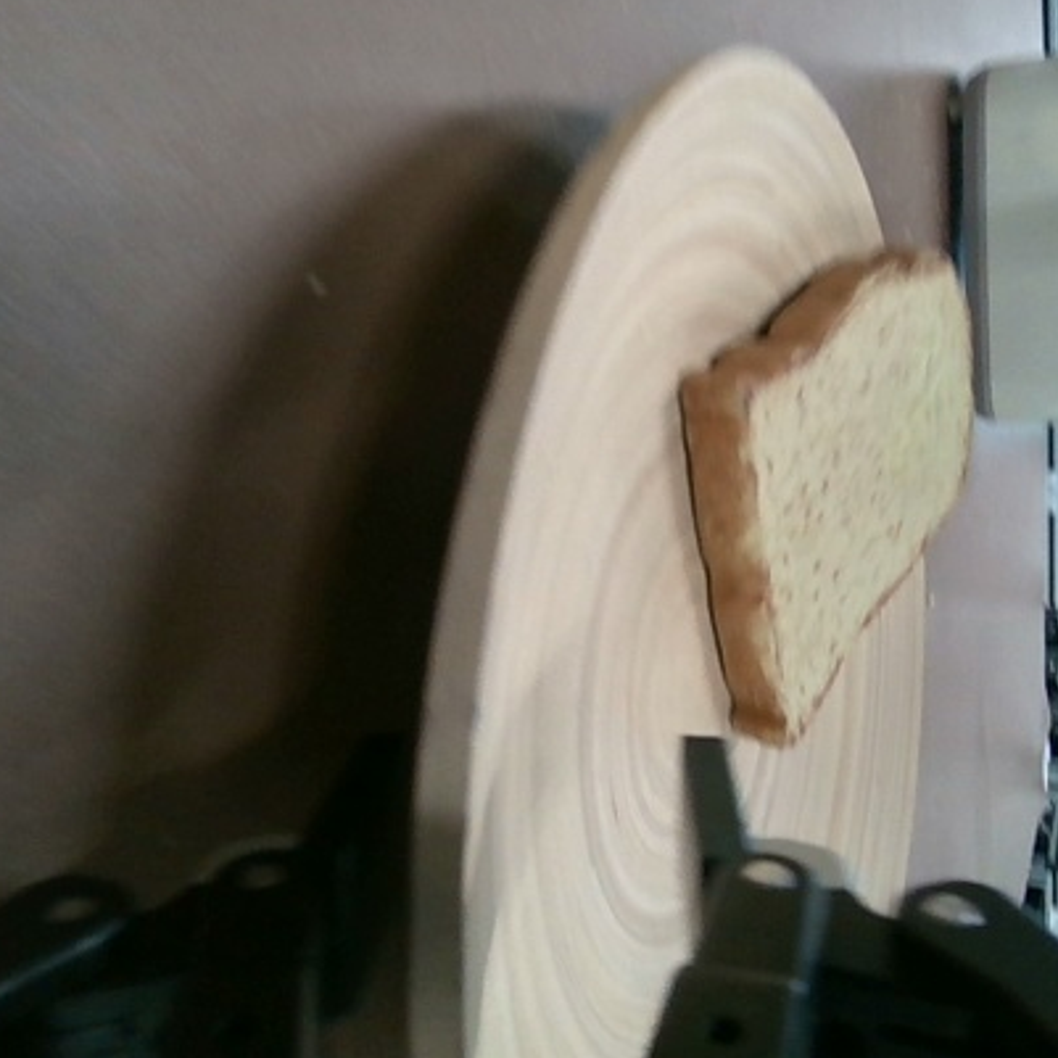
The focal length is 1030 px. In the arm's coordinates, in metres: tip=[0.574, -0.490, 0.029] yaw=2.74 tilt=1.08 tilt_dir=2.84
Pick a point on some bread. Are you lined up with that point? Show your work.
Bread: pixel (829, 426)
Spot straight below the gripper: (507, 823)
Error right in the picture ≈ 0.145 m
Error up in the picture ≈ 0.066 m
Picture right, in the arm's axes = (cos(yaw), sin(yaw)) = (cos(2.74), sin(2.74)) = (-0.920, 0.391)
Picture up, in the arm's axes = (-sin(yaw), cos(yaw)) = (-0.391, -0.920)
Move = error right × picture right + error up × picture up = 0.145 × (-0.920, 0.391) + 0.066 × (-0.391, -0.920) = (-0.159, -0.004) m
Goal = tip + move = (0.574, -0.490) + (-0.159, -0.004) = (0.415, -0.494) m
Length of the move = √((-0.159)² + (-0.004)²) = 0.159 m
Lined up (within 0.02 m)? 0.159 ≥ 0.02, so no
